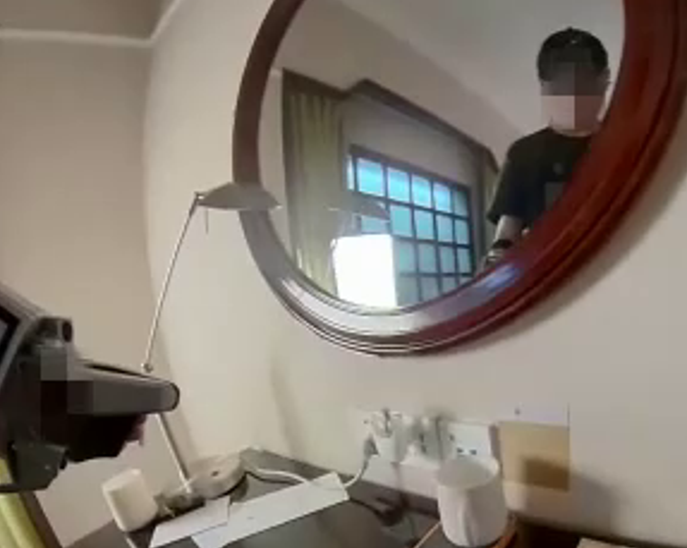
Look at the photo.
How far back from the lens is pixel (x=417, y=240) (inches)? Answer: Maybe 19.7 inches.
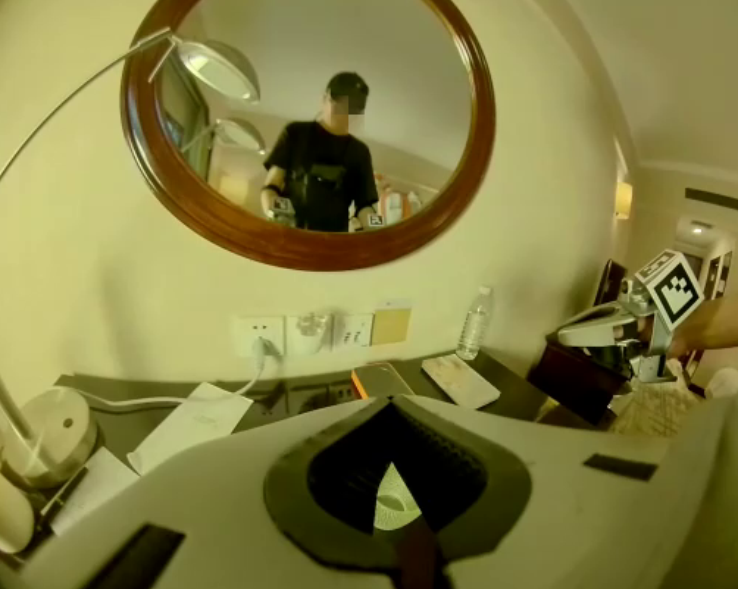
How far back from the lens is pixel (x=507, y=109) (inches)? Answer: Maybe 18.3 inches.
